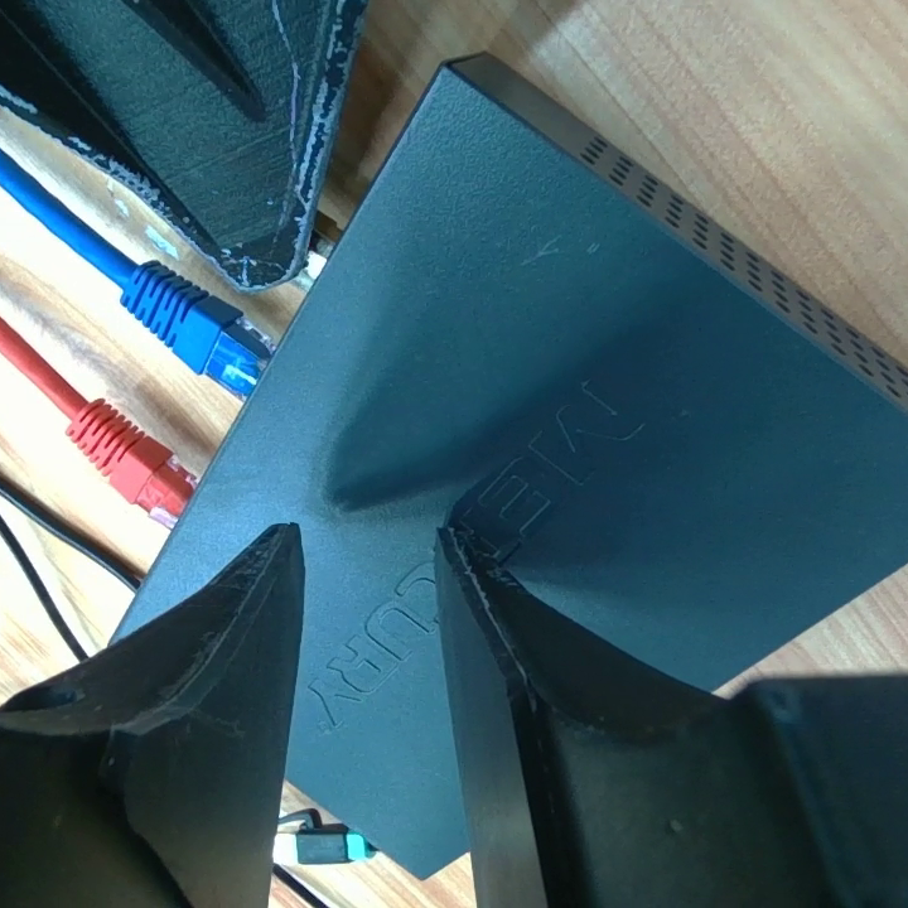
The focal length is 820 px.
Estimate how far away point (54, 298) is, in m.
0.189
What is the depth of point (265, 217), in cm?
12.5
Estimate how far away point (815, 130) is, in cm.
12.1
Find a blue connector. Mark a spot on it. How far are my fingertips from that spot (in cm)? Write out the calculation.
Where the fingertips would meet: at (376, 545), depth ≈ 14.9 cm
Blue connector: at (202, 325), depth ≈ 16.2 cm
Ahead = object depth − fingertip depth = 16.2 − 14.9 = 1.3 cm
Right of the fingertips ≈ -3.5 cm
Down from the fingertips ≈ -4.2 cm
Total distance = √(ahead² + right² + down²) = √(1.3² + (-3.5)² + (-4.2)²) = 5.6 cm
